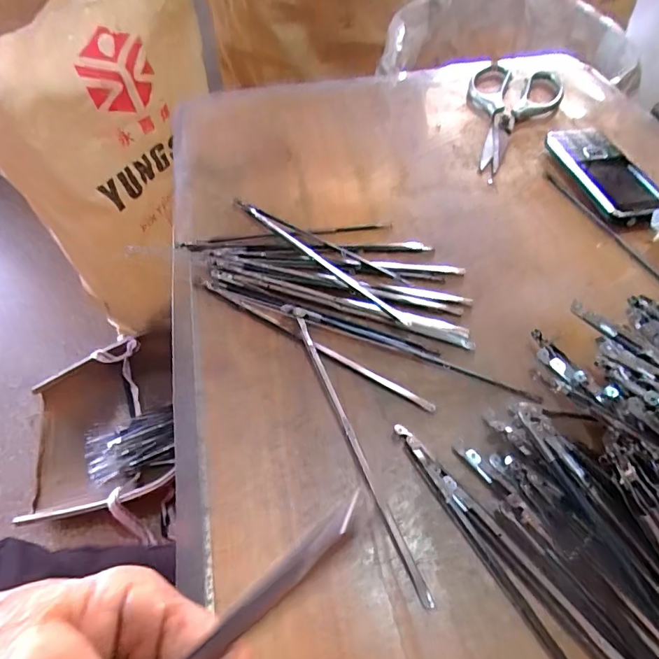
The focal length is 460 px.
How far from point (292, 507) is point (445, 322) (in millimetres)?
156

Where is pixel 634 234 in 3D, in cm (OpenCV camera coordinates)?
(24.4, -7.6, 36.5)

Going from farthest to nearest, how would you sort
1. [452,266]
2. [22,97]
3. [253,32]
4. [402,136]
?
1. [253,32]
2. [22,97]
3. [402,136]
4. [452,266]

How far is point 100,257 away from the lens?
747mm

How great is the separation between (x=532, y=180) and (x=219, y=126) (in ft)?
0.96

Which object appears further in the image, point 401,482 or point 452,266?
point 452,266

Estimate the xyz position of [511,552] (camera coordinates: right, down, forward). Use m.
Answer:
(0.088, 0.108, 0.222)

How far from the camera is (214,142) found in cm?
42.7

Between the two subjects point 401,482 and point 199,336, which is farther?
point 199,336

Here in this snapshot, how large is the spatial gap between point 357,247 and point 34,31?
546mm

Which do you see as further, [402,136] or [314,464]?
[402,136]

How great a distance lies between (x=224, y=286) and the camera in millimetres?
329

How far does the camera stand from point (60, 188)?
0.67 metres

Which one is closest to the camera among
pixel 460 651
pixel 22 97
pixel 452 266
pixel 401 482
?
pixel 460 651

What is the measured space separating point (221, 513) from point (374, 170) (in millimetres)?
330

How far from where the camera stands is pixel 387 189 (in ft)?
1.34

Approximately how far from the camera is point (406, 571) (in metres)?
0.22

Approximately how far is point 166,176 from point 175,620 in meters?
0.77

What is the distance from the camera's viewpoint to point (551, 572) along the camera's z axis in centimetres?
21.5

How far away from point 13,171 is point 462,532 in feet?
2.51

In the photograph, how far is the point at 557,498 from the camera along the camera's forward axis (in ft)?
0.73

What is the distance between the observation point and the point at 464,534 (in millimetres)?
229

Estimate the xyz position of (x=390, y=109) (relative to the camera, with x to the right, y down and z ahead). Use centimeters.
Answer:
(6.5, -23.4, 48.8)
